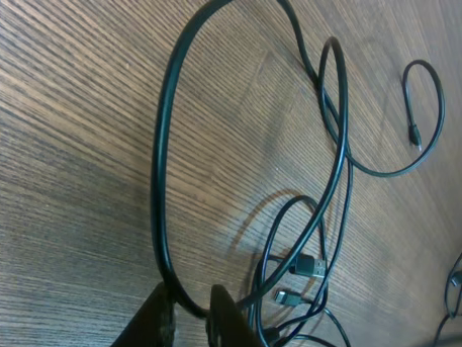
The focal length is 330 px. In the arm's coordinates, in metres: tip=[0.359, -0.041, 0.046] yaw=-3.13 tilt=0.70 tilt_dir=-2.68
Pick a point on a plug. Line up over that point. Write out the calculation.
Plug: at (308, 267)
Spot straight below the gripper: (108, 239)
Gap right in the picture ≈ 0.151 m
Gap up in the picture ≈ -0.052 m
Picture right, in the arm's axes = (cos(yaw), sin(yaw)) = (cos(-3.13), sin(-3.13)) = (-1.000, -0.012)
Picture up, in the arm's axes = (-sin(yaw), cos(yaw)) = (0.012, -1.000)
Move = gap right * picture right + gap up * picture up = 0.151 * (-1.000, -0.012) + (-0.052) * (0.012, -1.000) = (-0.152, 0.050) m
Goal = tip + move = (0.359, -0.041) + (-0.152, 0.050) = (0.207, 0.009) m
Distance to move = sqrt((-0.152)^2 + 0.050^2) = 0.160 m
Lined up to begin with (within 0.02 m)? 0.160 >= 0.02, so no
